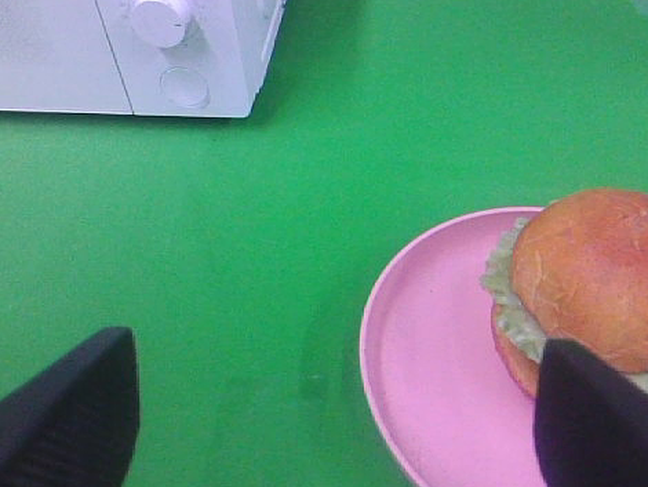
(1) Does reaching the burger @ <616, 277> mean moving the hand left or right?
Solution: right
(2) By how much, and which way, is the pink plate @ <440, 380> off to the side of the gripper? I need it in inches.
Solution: right by 2
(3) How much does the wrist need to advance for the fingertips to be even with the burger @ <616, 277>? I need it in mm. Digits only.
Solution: 167
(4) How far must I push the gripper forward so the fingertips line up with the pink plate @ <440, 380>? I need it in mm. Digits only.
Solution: 220
